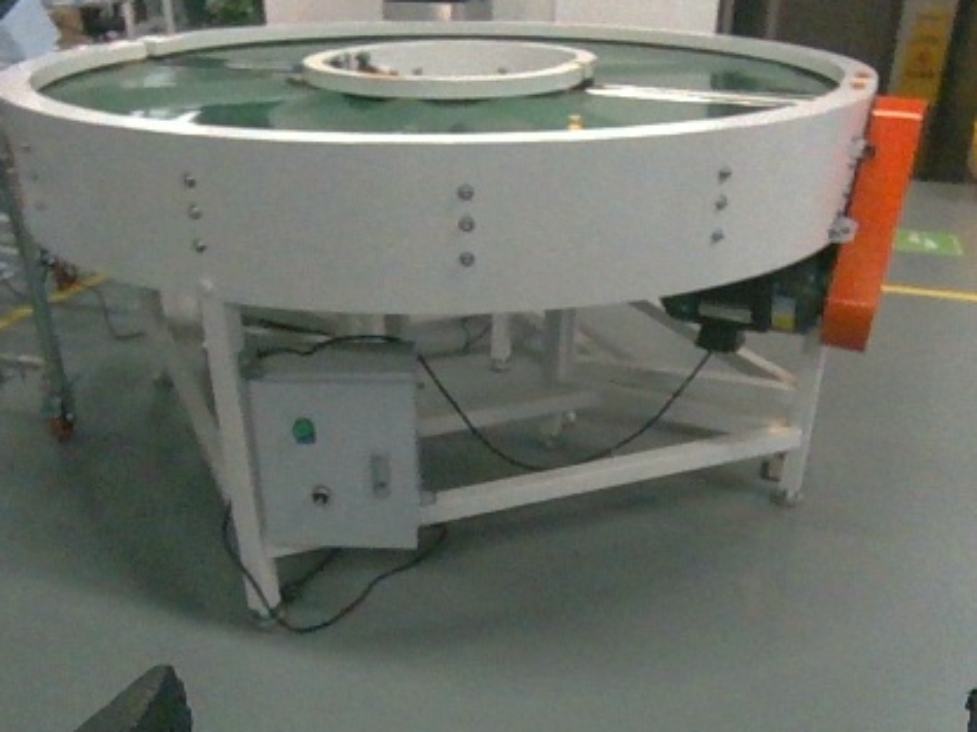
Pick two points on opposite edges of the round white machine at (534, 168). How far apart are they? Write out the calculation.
True size ≈ 137.3 cm
Edge pixels: (17, 168), (853, 168)
Size in pixels = 853 - 17 = 836 px
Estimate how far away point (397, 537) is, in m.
1.637
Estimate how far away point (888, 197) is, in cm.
166.2
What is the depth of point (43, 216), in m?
1.555
